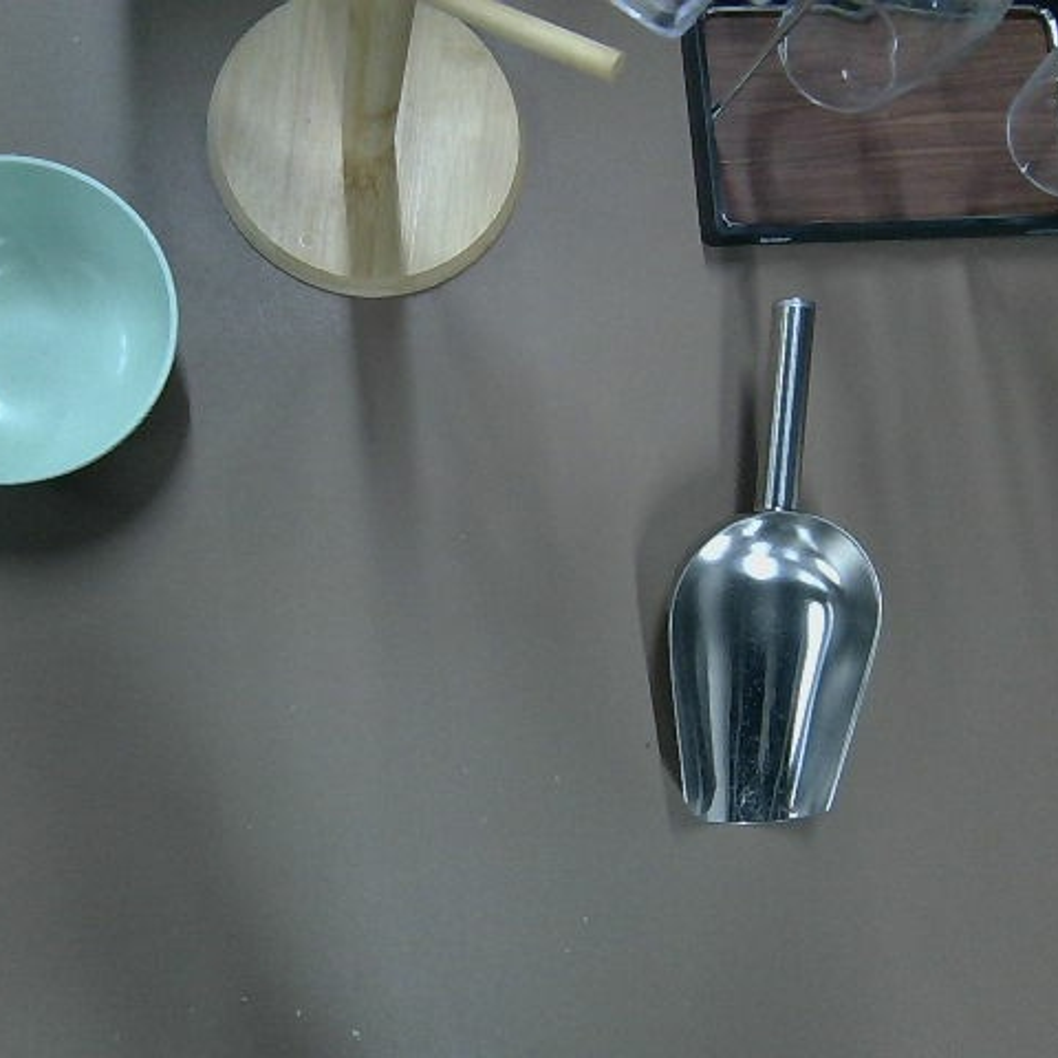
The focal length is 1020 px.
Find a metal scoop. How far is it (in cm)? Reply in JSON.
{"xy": [774, 611], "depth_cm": 45.7}
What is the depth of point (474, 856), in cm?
46.0
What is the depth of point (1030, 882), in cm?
49.0
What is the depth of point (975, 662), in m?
0.498
